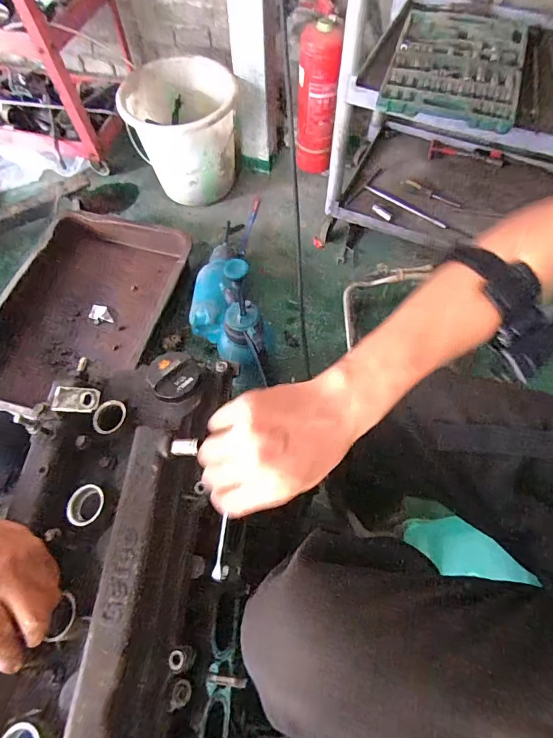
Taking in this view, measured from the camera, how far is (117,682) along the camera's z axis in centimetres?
30.6

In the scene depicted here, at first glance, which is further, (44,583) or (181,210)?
(181,210)

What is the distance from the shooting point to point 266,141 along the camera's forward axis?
1350 millimetres

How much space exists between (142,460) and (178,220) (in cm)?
114.0

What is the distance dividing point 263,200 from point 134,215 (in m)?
0.431

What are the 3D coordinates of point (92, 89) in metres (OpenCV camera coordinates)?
(-0.643, -0.975, 1.423)

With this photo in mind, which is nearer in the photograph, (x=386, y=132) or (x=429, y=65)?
(x=429, y=65)

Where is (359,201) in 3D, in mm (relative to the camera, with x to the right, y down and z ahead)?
(250, -504, 1227)

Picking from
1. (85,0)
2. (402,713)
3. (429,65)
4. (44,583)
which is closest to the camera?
(402,713)

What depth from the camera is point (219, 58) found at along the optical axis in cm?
138.6

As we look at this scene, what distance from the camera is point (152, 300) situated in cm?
118.3

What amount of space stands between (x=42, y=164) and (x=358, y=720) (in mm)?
1760

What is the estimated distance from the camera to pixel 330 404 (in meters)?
0.296

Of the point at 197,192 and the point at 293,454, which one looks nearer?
the point at 293,454

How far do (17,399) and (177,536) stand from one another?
2.841ft

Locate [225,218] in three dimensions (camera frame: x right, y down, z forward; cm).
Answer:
(-16.9, -49.7, 134.3)

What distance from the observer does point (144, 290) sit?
1210 millimetres

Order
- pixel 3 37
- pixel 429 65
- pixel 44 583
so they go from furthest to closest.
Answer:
pixel 3 37 → pixel 429 65 → pixel 44 583

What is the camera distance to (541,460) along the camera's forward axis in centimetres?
42.3

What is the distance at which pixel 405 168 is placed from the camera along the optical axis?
1.331m

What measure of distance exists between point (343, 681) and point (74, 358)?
1.056m

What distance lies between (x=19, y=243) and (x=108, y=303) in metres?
0.391

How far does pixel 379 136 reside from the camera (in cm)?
136.1
